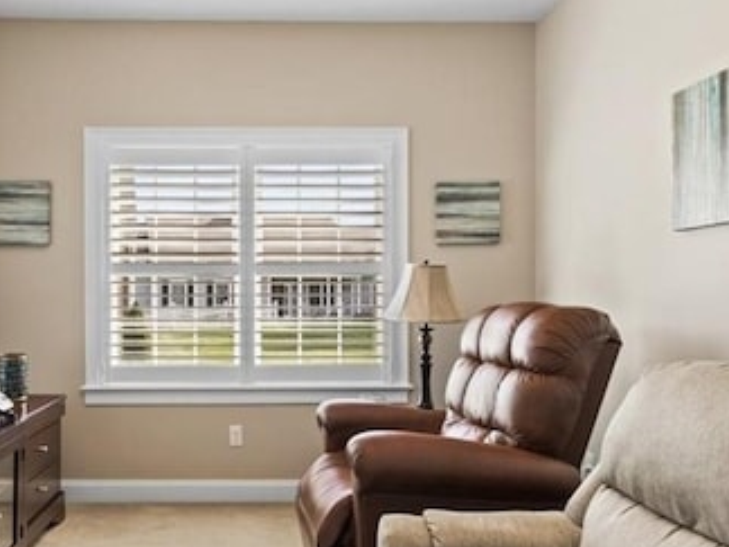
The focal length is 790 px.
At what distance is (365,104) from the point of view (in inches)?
169

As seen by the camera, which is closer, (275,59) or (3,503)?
(3,503)

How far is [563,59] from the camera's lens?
4067 millimetres

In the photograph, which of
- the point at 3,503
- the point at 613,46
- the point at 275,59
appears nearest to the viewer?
the point at 3,503

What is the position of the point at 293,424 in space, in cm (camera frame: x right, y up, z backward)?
(-39, -81, -420)

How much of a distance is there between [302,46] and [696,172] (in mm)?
2182

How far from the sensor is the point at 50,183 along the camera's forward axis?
159 inches

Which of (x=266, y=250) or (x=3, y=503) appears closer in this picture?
(x=3, y=503)

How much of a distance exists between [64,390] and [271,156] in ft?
5.53

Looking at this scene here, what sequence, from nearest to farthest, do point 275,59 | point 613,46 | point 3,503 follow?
point 3,503
point 613,46
point 275,59

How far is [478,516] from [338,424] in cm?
134

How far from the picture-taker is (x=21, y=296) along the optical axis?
402 cm

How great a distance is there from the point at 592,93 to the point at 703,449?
2.37 metres

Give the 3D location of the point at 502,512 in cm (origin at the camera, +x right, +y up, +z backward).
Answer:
(39, -68, -230)

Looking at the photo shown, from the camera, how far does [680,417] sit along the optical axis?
184 centimetres

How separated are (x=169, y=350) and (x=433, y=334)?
1425 mm

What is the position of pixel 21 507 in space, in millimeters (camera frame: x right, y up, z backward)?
(-1338, -913, -2900)

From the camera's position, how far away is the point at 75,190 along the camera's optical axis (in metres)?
4.06

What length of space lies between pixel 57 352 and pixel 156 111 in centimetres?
140

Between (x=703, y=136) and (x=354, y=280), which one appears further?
(x=354, y=280)

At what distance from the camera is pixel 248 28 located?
4.18 meters

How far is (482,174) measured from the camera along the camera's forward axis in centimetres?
439

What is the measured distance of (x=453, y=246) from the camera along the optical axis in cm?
435
